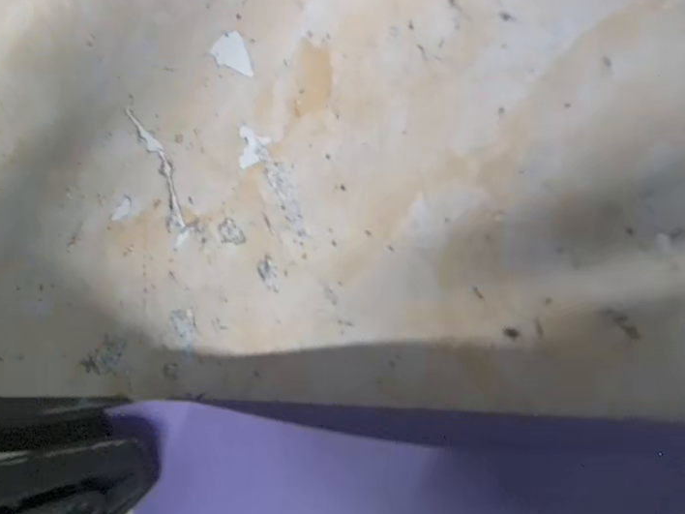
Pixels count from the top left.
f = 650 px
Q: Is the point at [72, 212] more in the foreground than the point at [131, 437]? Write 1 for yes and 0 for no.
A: 0
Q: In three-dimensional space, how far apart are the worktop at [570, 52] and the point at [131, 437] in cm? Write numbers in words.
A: thirteen centimetres
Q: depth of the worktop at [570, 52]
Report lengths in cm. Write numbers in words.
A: fourteen centimetres
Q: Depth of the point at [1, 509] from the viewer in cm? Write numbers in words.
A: thirteen centimetres
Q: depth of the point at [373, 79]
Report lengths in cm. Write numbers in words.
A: sixteen centimetres
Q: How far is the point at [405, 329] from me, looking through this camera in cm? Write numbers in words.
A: fifteen centimetres
